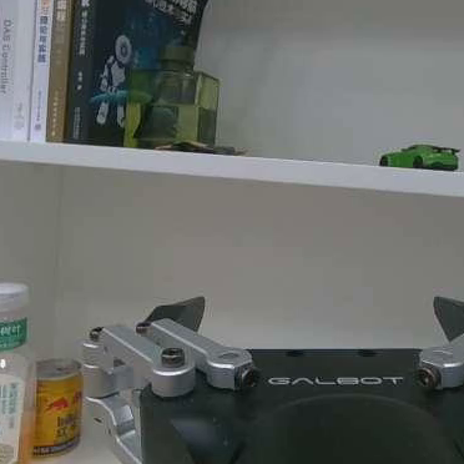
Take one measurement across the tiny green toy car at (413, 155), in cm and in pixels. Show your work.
True size: about 6.9 cm
Endpoints: (385, 154), (458, 158)
Size in the image = sqrt((458 - 385)^2 + (158 - 154)^2) = 73 px
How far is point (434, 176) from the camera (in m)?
0.36
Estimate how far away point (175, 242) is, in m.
0.65
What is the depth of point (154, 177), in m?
0.66
